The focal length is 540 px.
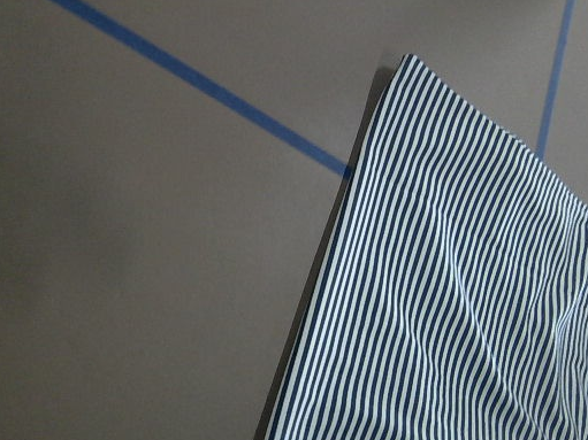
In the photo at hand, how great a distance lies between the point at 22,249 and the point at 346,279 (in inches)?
6.96

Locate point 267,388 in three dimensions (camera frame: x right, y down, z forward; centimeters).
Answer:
(-1.4, 9.1, 28.4)

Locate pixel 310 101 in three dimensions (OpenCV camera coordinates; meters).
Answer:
(0.010, -0.071, 0.326)

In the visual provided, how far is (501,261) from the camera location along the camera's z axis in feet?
1.276

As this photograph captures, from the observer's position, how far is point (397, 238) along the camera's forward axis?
343 mm

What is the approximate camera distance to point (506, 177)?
0.392m

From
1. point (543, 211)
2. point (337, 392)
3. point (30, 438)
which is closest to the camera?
point (30, 438)

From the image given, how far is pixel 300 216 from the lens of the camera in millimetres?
311

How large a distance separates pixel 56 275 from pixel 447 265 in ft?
0.788

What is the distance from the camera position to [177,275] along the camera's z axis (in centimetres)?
27.2

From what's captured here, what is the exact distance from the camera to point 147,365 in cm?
25.8

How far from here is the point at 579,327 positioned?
417 millimetres

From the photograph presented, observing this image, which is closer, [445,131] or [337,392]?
[337,392]

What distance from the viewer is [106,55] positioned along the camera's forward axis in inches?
10.80

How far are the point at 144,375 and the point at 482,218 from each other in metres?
0.253

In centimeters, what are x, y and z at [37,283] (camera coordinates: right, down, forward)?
(-11.9, 2.9, 24.2)

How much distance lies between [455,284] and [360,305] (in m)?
0.077

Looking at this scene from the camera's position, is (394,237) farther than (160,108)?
Yes

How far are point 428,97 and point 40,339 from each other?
27.6 cm

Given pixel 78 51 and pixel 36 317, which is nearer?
pixel 36 317

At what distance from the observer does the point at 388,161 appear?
1.134ft

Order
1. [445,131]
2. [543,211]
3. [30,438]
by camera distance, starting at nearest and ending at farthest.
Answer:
[30,438] → [445,131] → [543,211]

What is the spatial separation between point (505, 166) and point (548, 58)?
109mm
